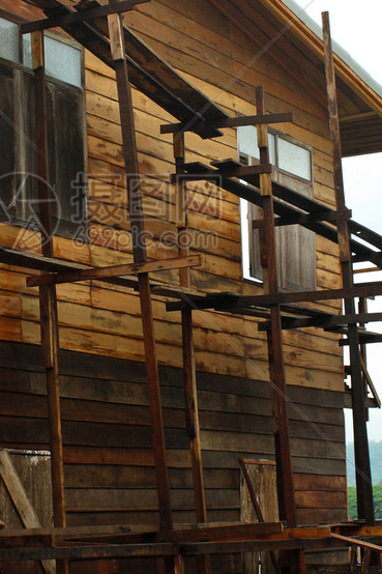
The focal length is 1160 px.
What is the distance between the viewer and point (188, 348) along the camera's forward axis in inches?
471

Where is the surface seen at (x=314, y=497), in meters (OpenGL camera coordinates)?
(1.59, -2.73, -15.46)

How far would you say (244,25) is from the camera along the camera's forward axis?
15.0 metres

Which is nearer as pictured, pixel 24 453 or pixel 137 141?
pixel 24 453

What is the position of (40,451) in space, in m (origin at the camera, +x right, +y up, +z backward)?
(-1.38, -1.50, -10.64)

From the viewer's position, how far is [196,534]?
31.8ft

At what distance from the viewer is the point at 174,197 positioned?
13.2m

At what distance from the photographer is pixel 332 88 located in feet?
42.8

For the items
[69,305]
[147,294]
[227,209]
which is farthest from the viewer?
[227,209]

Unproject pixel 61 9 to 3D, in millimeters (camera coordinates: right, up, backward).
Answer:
(-1132, 2434, -10003)

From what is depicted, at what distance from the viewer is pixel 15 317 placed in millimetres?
10509

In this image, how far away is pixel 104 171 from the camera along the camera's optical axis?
39.6 feet

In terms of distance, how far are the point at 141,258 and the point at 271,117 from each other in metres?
3.01

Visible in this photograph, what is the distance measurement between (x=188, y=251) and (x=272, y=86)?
354 cm

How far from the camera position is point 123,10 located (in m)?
9.71

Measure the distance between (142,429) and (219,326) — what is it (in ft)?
7.07

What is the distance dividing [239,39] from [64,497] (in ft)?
22.8

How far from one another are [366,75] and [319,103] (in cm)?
78

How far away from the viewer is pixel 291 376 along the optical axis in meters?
15.1

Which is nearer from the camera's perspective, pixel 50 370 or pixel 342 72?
pixel 50 370

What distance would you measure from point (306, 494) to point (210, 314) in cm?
311

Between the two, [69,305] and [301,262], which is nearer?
[69,305]

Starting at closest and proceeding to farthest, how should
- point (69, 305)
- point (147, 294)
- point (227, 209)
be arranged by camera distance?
1. point (147, 294)
2. point (69, 305)
3. point (227, 209)
